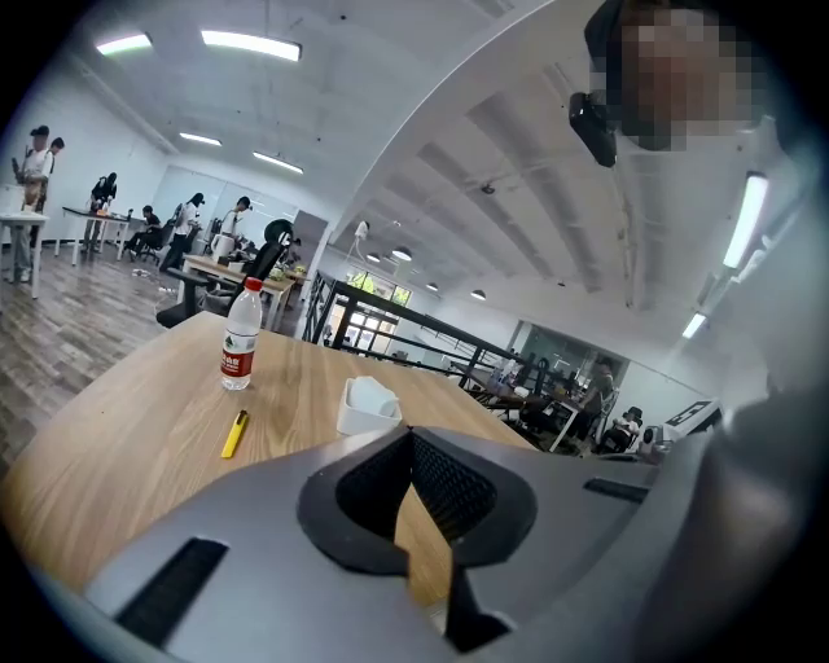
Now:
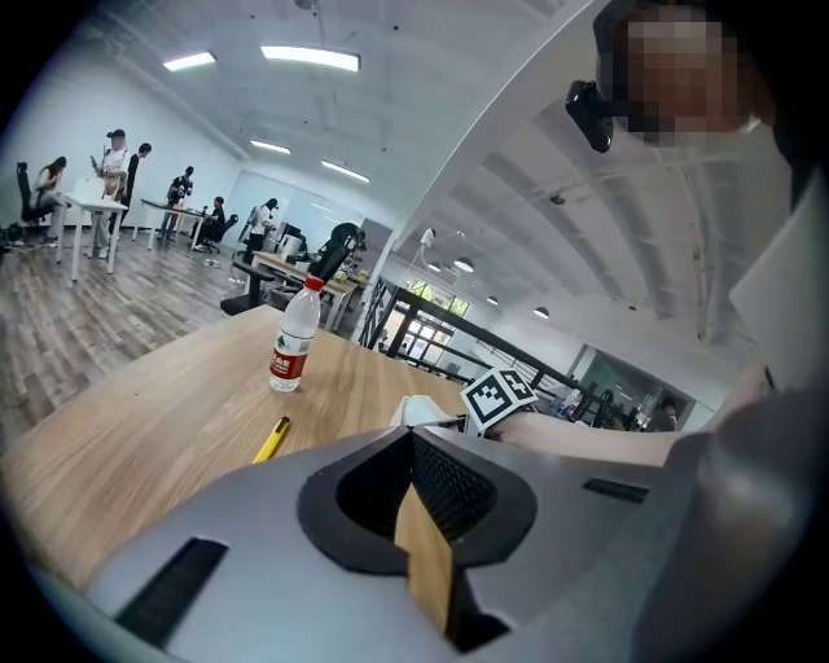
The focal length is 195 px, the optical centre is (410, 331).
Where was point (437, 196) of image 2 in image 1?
[372, 187]
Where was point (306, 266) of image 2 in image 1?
[239, 266]
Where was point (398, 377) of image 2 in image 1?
[345, 367]
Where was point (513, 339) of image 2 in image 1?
[455, 322]
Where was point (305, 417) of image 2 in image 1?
[260, 409]
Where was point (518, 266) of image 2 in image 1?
[455, 252]
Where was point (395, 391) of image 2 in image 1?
[342, 380]
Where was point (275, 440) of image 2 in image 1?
[237, 432]
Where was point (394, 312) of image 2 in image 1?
[335, 306]
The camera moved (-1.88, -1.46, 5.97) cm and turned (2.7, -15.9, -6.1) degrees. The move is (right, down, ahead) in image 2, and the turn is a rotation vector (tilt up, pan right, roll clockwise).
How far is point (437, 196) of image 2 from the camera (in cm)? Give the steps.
Match in image 1: (372, 187)
Lens distortion: too large to triangulate
Estimated depth ≈ 207.9 cm
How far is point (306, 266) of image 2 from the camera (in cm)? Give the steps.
Match in image 1: (239, 266)
Lens distortion: too large to triangulate
Estimated depth ≈ 165.4 cm
